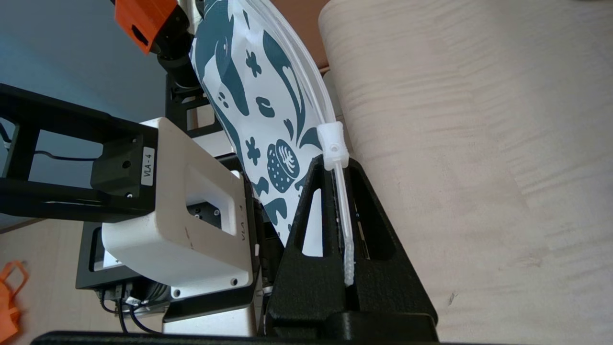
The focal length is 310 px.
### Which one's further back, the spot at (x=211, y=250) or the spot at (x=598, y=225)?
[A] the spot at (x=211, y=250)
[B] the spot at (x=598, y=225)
[A] the spot at (x=211, y=250)

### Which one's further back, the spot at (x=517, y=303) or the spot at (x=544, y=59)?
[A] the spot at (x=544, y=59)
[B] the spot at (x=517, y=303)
[A] the spot at (x=544, y=59)

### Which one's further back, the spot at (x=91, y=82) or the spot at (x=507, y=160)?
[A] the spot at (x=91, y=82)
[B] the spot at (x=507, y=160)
[A] the spot at (x=91, y=82)

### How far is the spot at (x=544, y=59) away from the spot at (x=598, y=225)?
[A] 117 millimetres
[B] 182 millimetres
[B] 182 millimetres

